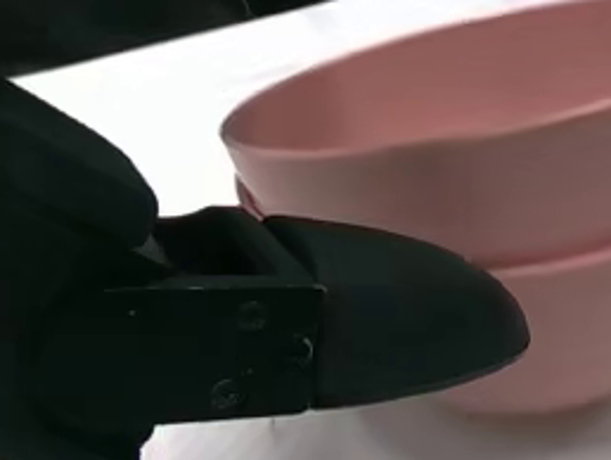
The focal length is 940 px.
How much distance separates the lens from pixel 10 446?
0.326 feet

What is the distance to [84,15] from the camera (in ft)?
2.754

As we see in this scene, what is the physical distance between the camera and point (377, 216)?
0.160 metres

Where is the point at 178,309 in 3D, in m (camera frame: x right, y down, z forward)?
(-0.013, 0.008, 0.102)

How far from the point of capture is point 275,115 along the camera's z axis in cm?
23.4

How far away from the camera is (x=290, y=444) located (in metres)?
0.218

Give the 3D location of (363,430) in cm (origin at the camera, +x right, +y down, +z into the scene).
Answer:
(1.3, 4.5, 21.8)

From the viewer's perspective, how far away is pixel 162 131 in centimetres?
39.5

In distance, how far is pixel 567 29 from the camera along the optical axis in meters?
0.252

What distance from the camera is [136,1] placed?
0.842 meters

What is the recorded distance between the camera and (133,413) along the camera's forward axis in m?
0.104

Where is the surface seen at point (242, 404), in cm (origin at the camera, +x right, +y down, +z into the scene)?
(-0.7, 2.0, 11.0)

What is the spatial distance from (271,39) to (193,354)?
382 mm
